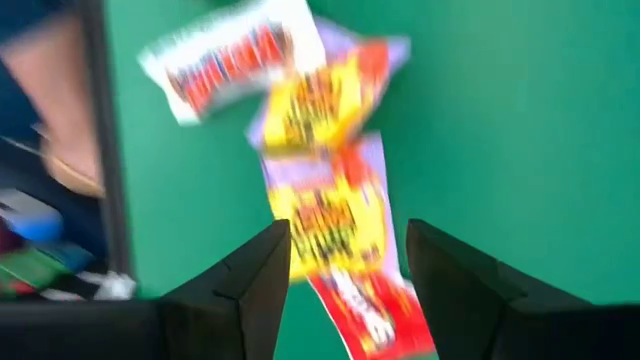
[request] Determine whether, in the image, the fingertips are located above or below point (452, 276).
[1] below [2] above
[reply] [2] above
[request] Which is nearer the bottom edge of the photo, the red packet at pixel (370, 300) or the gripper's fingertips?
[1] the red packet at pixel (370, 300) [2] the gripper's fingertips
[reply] [1] the red packet at pixel (370, 300)
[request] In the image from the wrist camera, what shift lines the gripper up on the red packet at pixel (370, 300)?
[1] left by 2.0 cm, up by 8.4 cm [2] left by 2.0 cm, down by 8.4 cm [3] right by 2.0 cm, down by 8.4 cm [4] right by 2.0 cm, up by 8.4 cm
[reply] [3] right by 2.0 cm, down by 8.4 cm
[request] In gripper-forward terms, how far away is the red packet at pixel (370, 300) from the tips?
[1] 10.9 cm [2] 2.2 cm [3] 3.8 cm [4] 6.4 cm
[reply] [4] 6.4 cm
